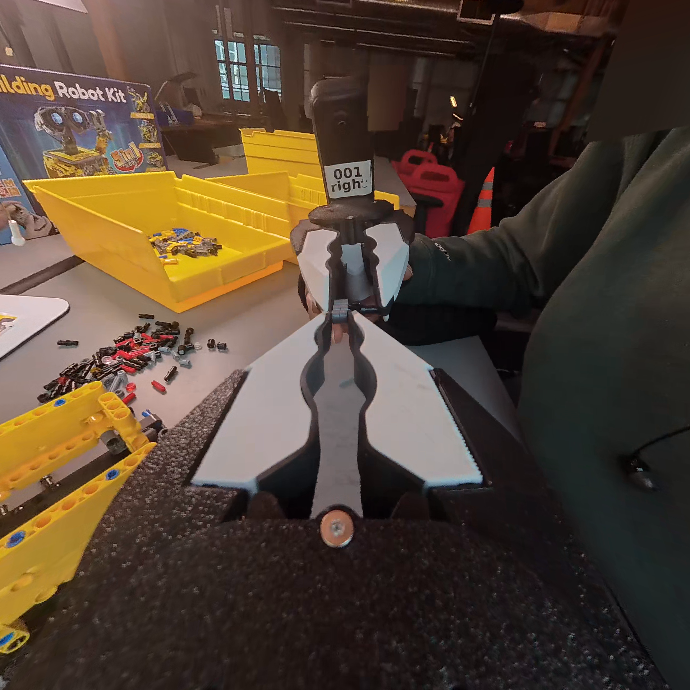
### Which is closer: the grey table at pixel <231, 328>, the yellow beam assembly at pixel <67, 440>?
the yellow beam assembly

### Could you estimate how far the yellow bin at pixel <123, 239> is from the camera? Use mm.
approximately 315 millimetres

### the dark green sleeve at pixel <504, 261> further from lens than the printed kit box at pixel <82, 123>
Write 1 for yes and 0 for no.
0

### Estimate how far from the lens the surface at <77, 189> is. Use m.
approximately 0.43 metres

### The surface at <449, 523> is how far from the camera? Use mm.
approximately 53 millimetres

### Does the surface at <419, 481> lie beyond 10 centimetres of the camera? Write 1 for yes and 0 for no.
0

